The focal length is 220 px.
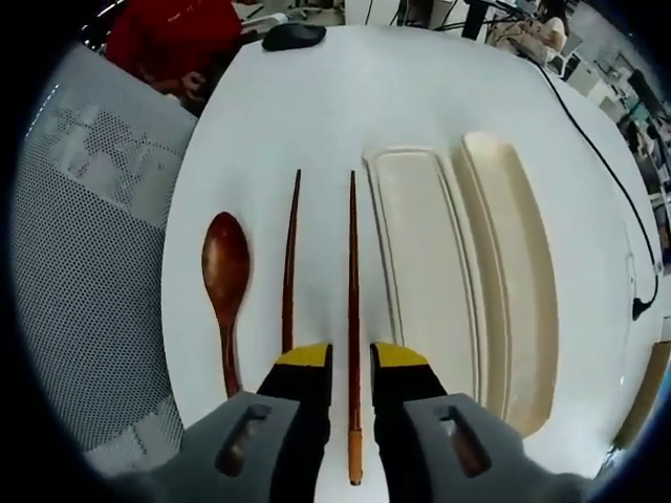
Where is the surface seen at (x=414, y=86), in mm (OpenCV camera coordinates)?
(71, -166, 179)

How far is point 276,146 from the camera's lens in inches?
6.46

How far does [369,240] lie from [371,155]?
66 mm

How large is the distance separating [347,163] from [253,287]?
10.9cm

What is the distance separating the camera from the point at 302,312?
0.130 meters

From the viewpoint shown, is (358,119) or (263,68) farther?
(263,68)

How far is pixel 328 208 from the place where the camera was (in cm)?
14.6

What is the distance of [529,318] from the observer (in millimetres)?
111

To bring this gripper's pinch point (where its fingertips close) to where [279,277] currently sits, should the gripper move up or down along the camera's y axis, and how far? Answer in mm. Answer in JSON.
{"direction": "up", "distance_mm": 36}

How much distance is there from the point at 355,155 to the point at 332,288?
0.321 ft

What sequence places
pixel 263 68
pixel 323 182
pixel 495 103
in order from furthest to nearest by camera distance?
pixel 263 68 → pixel 495 103 → pixel 323 182

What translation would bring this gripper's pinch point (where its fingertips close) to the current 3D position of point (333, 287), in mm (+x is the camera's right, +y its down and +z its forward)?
(-19, -30, 5)

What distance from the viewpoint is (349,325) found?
0.127 m

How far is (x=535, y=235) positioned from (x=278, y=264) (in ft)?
0.598

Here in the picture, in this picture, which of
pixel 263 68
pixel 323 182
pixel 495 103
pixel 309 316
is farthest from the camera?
pixel 263 68

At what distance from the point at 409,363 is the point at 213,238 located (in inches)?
5.35

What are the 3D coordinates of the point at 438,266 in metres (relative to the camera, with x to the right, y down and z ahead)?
(0.058, 0.013, 0.132)

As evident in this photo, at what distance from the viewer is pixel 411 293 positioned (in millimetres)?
129

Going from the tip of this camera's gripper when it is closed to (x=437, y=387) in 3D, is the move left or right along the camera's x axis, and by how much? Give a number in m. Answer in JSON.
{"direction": "right", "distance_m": 0.024}

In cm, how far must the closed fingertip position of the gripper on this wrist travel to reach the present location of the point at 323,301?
3.4

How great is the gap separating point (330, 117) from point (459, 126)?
11.7cm

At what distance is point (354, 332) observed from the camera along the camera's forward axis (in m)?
0.125

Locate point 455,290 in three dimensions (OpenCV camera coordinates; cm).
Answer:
(6.9, 2.8, 12.7)

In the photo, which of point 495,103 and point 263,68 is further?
point 263,68

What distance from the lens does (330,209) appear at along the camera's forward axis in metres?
0.146

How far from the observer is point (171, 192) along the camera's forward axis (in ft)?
0.574

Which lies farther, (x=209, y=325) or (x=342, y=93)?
(x=342, y=93)
